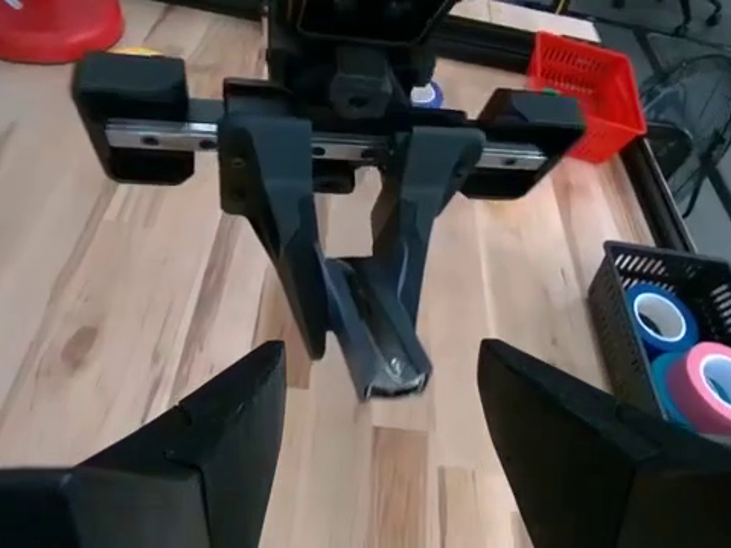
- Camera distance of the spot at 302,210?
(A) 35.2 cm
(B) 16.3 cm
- (B)
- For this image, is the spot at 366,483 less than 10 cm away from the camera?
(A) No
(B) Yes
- (A)
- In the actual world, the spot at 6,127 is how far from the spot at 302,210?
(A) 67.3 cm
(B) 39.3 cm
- (B)
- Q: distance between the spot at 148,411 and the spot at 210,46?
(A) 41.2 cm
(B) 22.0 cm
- (A)
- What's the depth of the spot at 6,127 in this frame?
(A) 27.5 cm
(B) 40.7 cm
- (B)
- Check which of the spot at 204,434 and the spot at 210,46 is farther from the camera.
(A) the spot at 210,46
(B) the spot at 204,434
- (A)
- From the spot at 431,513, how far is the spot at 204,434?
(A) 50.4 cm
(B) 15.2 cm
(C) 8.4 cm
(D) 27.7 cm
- (D)
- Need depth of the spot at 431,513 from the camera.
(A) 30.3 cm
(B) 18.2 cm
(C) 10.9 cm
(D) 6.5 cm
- (A)
